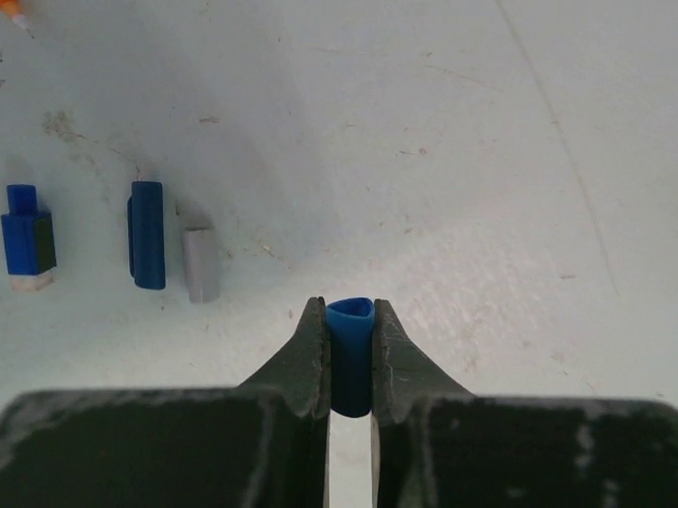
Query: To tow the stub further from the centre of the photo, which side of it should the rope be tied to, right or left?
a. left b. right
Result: a
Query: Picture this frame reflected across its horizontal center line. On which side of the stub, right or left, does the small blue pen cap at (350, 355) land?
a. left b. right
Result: b
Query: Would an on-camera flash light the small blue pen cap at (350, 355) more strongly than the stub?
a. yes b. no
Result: a
